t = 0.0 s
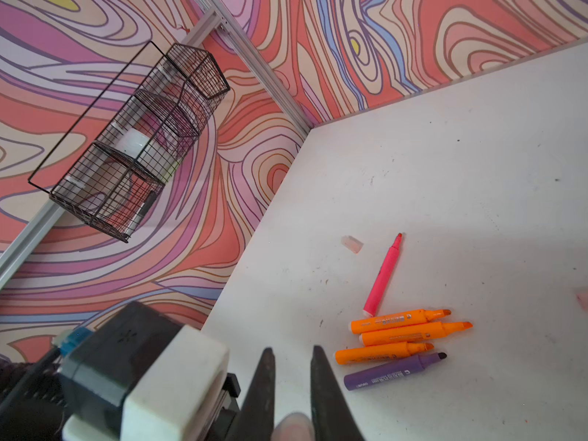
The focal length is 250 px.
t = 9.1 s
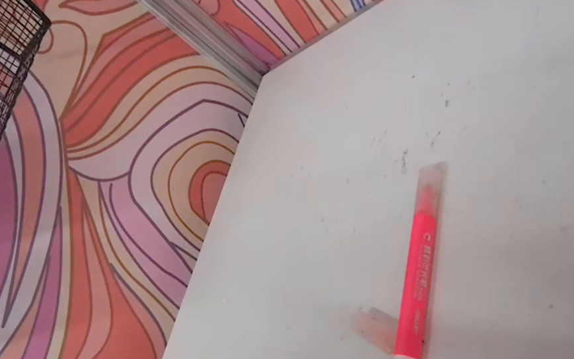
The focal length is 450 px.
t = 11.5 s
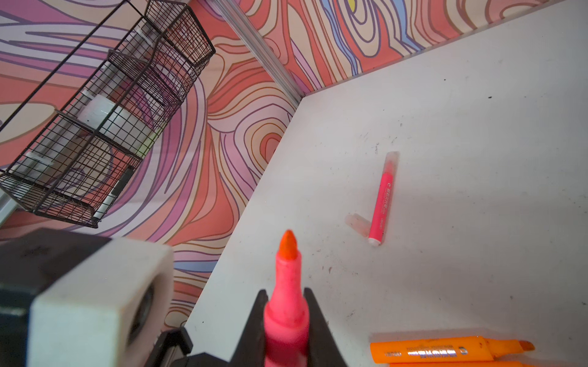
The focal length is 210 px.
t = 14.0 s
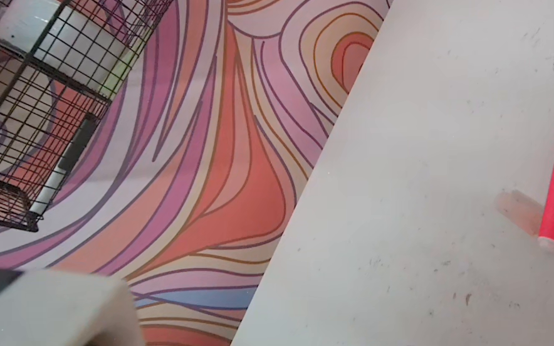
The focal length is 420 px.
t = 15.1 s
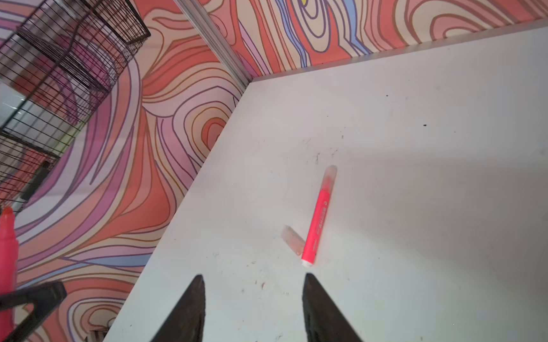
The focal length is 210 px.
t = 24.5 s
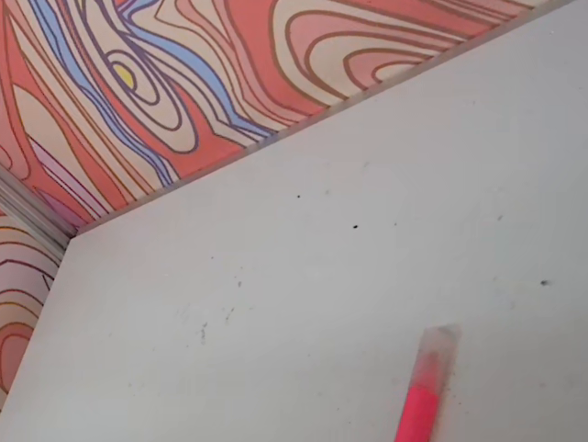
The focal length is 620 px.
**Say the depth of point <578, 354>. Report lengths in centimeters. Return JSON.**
{"result_cm": 38.2}

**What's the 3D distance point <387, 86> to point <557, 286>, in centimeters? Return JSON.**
{"result_cm": 27.4}

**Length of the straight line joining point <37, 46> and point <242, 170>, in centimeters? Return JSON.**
{"result_cm": 26.6}

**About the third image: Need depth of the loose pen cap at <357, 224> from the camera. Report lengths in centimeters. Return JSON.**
{"result_cm": 29.3}

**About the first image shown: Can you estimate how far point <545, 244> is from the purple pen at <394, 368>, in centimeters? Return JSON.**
{"result_cm": 19.8}

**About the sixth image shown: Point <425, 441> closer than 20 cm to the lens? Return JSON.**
{"result": false}

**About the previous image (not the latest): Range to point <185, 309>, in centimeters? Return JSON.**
{"result_cm": 7.1}

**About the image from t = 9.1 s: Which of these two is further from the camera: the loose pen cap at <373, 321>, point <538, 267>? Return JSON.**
{"result": "loose pen cap at <373, 321>"}

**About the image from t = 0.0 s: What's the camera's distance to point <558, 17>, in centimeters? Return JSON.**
{"result_cm": 36.8}

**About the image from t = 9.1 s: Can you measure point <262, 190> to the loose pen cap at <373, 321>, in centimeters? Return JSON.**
{"result_cm": 25.2}

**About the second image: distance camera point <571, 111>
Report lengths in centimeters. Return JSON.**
{"result_cm": 28.3}

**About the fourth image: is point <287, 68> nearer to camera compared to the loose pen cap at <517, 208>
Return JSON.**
{"result": false}

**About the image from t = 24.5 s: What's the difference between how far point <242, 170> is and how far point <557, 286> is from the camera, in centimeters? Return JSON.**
{"result_cm": 26.1}

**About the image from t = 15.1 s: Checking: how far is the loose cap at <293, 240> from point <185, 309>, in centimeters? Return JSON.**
{"result_cm": 24.7}

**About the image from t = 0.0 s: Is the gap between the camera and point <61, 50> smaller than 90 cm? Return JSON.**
{"result": true}

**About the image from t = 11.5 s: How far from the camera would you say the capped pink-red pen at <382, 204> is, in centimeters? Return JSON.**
{"result_cm": 27.8}

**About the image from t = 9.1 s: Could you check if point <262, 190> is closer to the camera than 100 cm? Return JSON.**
{"result": true}

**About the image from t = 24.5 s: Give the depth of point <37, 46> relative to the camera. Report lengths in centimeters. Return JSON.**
{"result_cm": 66.5}

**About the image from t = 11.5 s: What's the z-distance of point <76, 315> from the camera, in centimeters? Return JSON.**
{"result_cm": 4.8}

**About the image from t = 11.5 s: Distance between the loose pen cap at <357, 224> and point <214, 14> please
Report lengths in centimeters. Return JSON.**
{"result_cm": 59.5}

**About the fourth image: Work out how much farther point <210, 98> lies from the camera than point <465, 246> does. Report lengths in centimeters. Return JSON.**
{"result_cm": 26.5}

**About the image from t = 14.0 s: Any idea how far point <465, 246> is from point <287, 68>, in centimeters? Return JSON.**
{"result_cm": 38.2}

